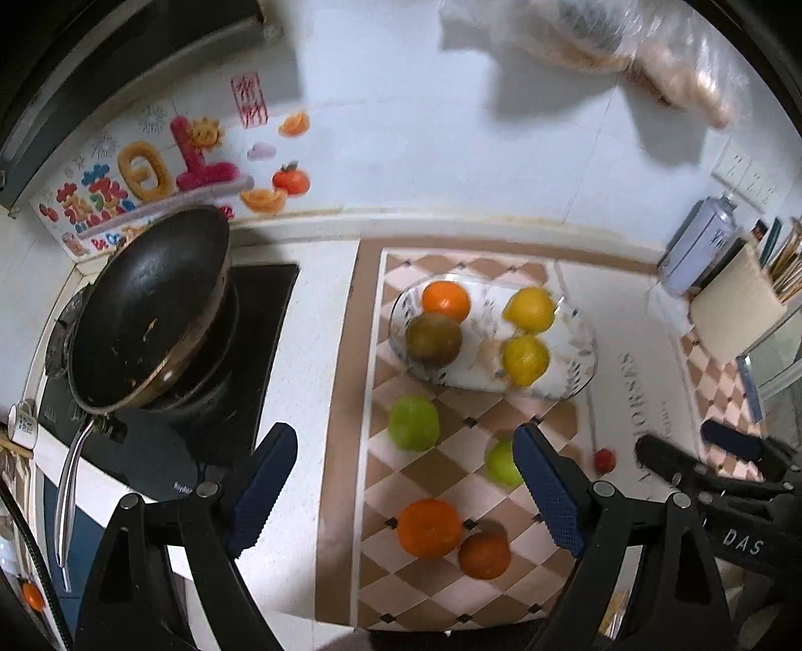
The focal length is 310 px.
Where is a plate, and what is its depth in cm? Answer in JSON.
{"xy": [569, 340], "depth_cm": 38.5}
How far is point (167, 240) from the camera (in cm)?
35.5
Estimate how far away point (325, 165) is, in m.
0.386
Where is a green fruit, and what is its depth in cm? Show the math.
Pixel: (413, 425)
Endpoints: (413, 395), (413, 450)
Span in the image = 450 - 395 = 55 px
Real span ~ 5.8 cm
Distance = focal length * real span / span in the image = 310 * 5.8 / 55 = 32.7 cm
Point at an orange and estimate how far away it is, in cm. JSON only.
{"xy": [430, 525], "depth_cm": 25.1}
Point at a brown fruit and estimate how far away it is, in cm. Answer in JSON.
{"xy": [485, 557], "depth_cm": 23.3}
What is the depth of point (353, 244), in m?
0.488
